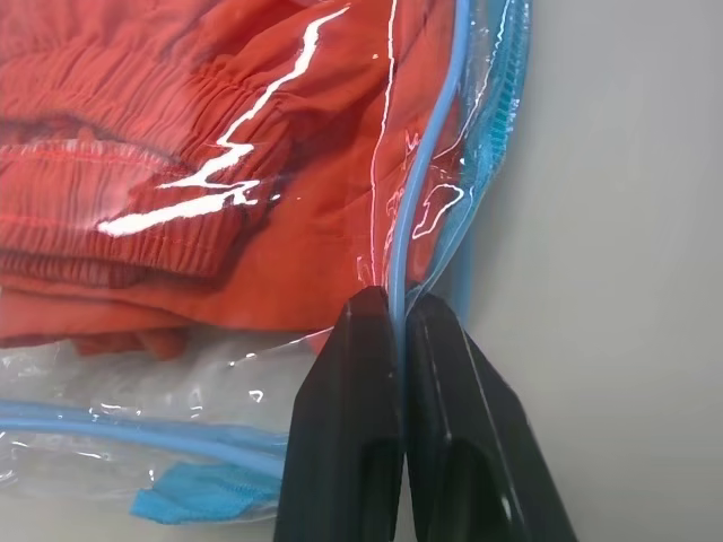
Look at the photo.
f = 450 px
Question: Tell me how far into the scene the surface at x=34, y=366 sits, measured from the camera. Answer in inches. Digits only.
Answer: 5.9

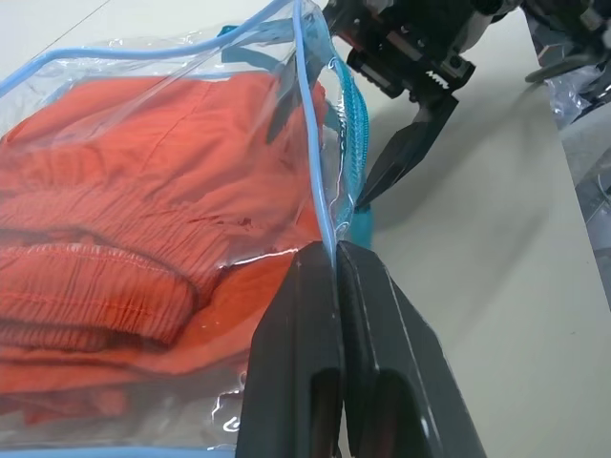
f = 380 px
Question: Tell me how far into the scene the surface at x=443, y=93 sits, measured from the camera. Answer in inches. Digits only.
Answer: 7.5

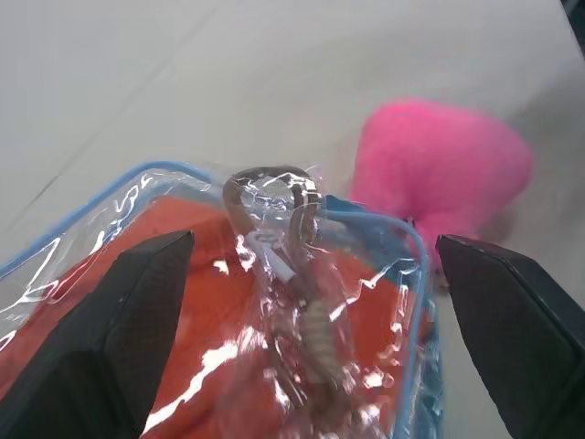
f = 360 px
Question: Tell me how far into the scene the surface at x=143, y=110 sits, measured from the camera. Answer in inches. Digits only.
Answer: 12.5

